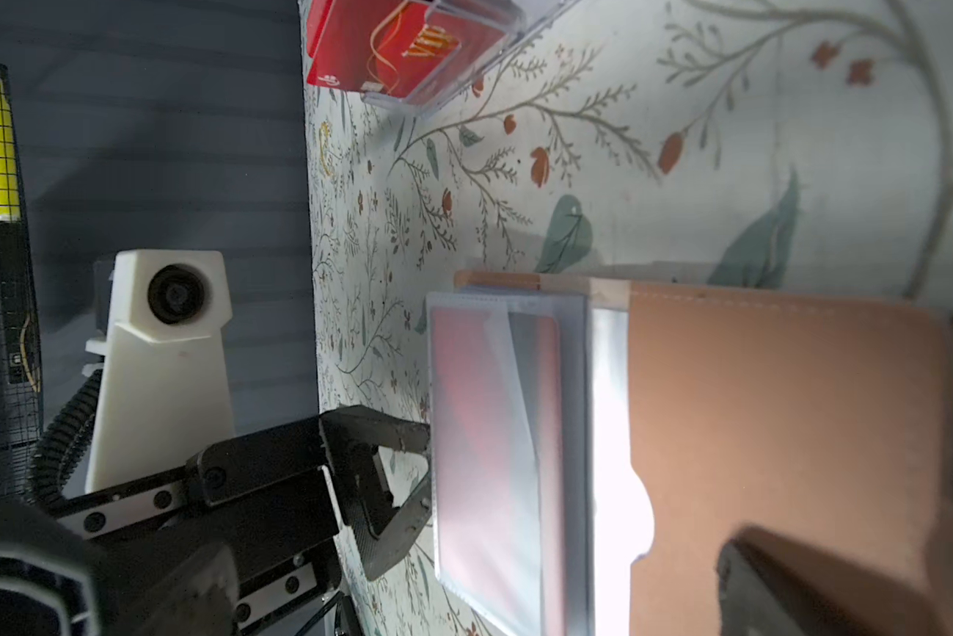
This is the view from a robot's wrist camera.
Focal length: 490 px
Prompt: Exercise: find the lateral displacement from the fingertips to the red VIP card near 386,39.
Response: 3cm left

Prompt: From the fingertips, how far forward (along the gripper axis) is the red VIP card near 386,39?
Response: 13cm

